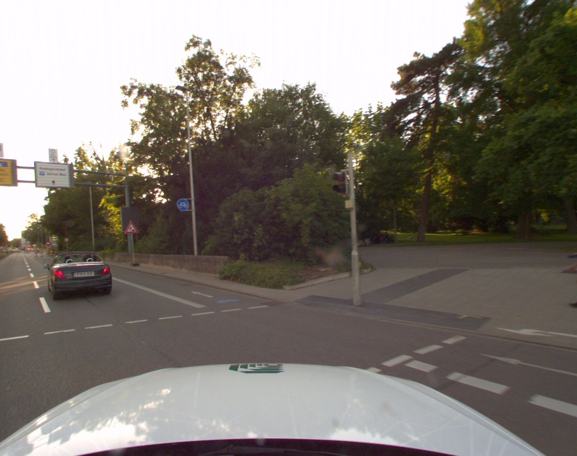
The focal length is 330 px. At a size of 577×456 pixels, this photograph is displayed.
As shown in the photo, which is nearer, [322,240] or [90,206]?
[322,240]

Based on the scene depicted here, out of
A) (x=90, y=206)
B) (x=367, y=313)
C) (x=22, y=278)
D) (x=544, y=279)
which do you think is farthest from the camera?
(x=90, y=206)

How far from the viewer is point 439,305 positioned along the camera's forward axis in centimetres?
746

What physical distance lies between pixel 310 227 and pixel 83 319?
327 inches

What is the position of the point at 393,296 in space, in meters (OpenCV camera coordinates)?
(2.57, 1.70, 8.59)

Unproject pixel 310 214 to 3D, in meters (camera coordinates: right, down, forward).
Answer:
(0.80, -0.50, 13.00)

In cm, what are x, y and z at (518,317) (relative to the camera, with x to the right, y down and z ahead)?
(406, 159, 636)

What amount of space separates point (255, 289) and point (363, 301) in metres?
3.55

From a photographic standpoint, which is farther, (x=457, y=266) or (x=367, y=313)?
(x=457, y=266)

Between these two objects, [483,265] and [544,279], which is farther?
[483,265]

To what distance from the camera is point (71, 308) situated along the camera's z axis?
26.2 feet

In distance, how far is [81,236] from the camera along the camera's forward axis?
44.0m

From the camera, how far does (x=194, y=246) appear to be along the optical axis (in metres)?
17.7

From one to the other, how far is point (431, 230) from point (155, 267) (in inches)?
2700

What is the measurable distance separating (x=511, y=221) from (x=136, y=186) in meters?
58.6

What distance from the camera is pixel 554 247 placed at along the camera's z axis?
20699 mm

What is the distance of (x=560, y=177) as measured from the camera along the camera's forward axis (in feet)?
52.4

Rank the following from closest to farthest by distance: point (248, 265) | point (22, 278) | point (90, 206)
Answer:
point (248, 265) → point (22, 278) → point (90, 206)

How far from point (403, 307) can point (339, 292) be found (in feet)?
7.02

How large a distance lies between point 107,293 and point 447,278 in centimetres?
1057

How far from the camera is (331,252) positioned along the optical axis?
1318 cm

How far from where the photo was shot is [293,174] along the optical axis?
17070 mm

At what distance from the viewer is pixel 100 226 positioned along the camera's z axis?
37856 millimetres
